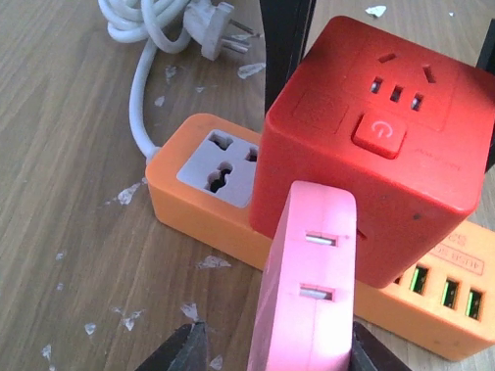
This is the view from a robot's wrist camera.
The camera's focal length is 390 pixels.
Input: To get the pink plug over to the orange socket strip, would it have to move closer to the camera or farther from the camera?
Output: farther
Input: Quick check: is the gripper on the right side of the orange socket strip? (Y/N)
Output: N
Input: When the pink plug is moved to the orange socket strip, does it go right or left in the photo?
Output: right
